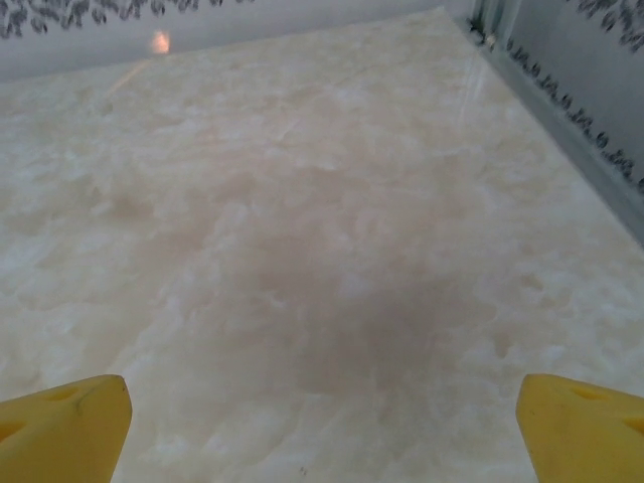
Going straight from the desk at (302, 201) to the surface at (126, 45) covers 30.0 cm.
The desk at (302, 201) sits 29.1 cm from the camera.
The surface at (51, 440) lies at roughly 6.9 cm from the camera.
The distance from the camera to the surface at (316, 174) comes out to 30.7 cm.
